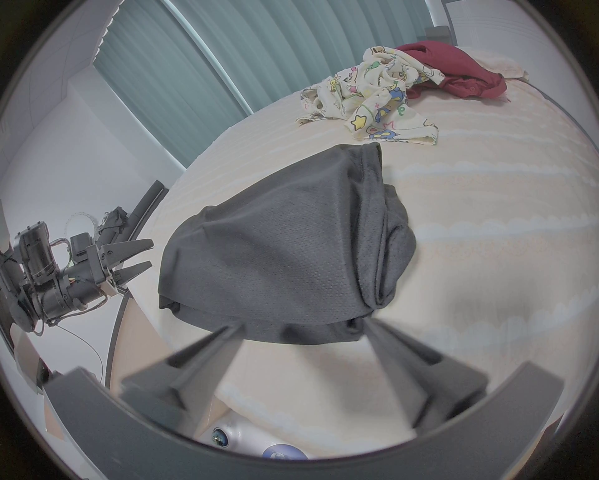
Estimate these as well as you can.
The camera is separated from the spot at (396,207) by 0.112 m.
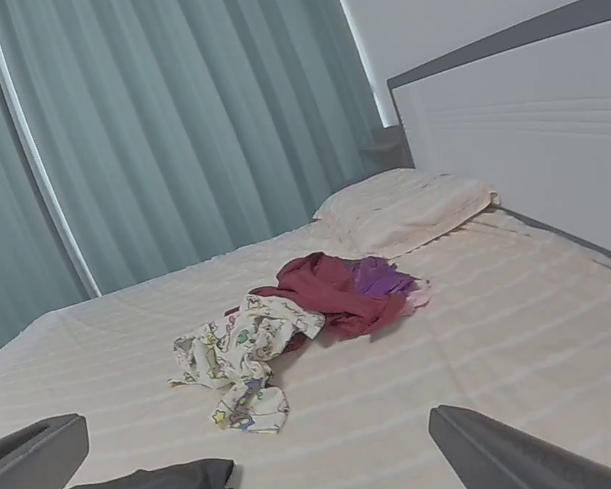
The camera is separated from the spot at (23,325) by 1.944 m.
